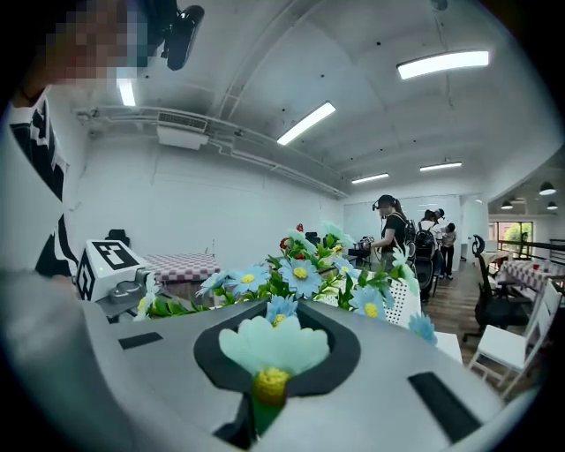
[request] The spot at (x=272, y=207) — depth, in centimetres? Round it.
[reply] Approximately 362 centimetres.
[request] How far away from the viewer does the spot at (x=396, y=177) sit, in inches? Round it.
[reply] Approximately 150 inches.
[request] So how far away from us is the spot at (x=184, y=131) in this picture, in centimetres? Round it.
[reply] Approximately 171 centimetres.
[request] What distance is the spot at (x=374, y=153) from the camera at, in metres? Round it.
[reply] Approximately 3.51 metres.
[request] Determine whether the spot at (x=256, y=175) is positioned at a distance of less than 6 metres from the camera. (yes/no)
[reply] Yes.
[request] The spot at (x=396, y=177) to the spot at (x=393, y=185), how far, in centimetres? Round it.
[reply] Approximately 36 centimetres.
